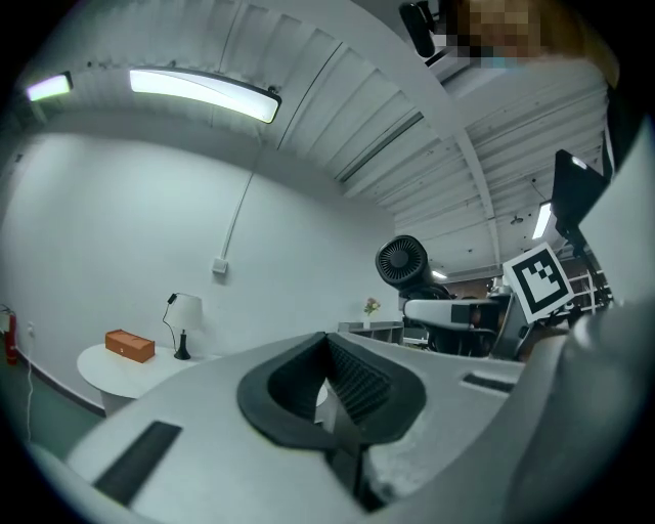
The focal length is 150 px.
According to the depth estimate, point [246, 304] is 3 feet from the camera.
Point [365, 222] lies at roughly 6 feet from the camera.
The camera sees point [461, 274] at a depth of 14 feet.
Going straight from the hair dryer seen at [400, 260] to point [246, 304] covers 3 feet.
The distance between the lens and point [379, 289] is 6 feet.
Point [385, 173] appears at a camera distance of 5 feet.
